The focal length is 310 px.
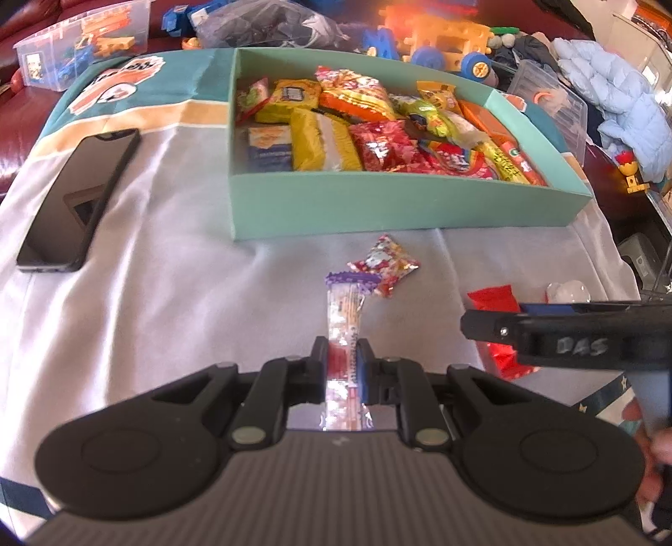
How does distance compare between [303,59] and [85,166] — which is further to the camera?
[303,59]

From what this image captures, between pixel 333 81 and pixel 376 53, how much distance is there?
0.346m

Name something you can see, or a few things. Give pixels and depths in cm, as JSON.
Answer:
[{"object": "table", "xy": [168, 303], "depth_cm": 17.1}, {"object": "teal box", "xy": [399, 210], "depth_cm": 21.8}, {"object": "stick candy", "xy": [345, 311], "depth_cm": 15.8}]

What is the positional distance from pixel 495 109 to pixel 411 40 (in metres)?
0.225

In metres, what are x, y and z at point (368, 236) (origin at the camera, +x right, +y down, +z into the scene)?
(0.022, -0.025, 0.231)

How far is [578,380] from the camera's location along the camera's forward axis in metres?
0.199

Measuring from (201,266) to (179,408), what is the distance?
5.48 inches

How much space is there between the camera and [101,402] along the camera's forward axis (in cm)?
12.7

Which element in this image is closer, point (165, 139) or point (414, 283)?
point (414, 283)

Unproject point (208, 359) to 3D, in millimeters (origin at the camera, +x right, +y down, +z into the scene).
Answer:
(-73, 50, 159)

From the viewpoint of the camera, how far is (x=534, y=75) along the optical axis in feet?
2.386

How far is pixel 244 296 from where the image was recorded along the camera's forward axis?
0.606 feet

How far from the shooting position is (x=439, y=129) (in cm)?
29.7

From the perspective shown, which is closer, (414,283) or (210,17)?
(414,283)

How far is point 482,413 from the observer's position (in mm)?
65

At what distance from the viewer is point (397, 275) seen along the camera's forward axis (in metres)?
0.213

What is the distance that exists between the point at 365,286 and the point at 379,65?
314mm

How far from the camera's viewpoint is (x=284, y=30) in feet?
1.585
